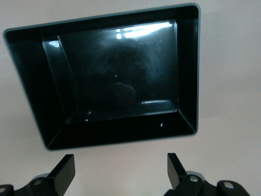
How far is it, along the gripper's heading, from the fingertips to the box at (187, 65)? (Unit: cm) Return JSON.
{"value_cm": 16.8}

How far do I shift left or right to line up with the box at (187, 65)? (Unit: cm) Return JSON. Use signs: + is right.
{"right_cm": 12.7}

